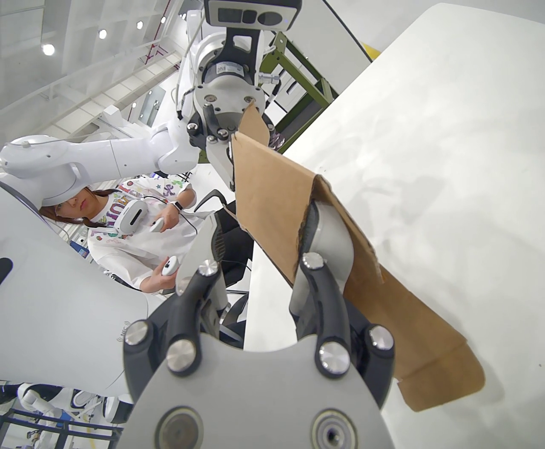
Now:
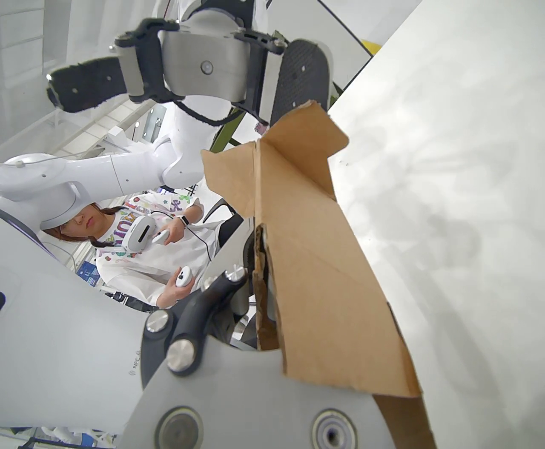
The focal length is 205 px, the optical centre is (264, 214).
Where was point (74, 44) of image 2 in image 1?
[75, 16]
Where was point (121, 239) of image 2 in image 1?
[114, 220]
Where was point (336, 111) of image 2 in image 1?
[324, 118]
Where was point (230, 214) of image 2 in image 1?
[221, 206]
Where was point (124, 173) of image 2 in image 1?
[123, 158]
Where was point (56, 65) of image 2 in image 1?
[56, 37]
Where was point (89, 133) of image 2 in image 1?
[83, 110]
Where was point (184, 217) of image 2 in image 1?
[177, 203]
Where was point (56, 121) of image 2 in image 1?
[51, 95]
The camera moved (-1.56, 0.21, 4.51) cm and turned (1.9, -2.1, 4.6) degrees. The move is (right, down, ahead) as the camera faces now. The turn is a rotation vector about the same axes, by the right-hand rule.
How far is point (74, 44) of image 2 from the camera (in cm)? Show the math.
In image 1: (75, 16)
Lens distortion: too large to triangulate
Depth: about 352.2 cm
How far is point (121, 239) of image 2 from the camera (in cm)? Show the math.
In image 1: (114, 220)
Lens distortion: small
Corrected for the turn = (114, 220) rotated by (-1.9, 2.1, -4.6) degrees = (126, 238)
Parallax in x = 126 - 121 = 5 px, too small to triangulate
Depth: about 78.4 cm
